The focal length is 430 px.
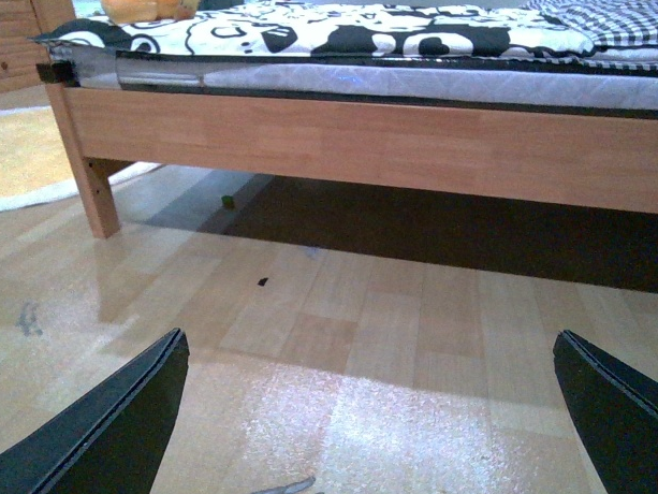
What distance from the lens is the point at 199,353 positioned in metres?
0.83

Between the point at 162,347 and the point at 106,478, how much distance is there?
0.087 ft

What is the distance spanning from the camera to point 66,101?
3.245ft

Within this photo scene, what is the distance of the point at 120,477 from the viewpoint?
0.07 m

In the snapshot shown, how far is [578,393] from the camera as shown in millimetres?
92

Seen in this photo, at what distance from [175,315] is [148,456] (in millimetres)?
900

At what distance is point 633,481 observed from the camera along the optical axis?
3.07 inches

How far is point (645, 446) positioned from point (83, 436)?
96 mm

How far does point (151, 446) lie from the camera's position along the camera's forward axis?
84mm

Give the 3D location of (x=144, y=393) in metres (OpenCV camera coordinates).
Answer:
(-0.035, 0.028, 0.081)

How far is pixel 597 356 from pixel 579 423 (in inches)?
0.65

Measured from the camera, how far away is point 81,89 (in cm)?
97.4

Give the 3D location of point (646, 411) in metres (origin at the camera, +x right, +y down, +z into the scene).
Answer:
(0.056, 0.029, 0.074)

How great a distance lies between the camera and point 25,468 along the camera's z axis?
62mm

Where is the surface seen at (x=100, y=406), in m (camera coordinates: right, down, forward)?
(-0.040, 0.028, 0.074)

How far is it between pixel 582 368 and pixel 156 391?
0.292ft

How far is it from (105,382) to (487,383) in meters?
0.78

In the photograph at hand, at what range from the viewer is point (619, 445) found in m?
0.08
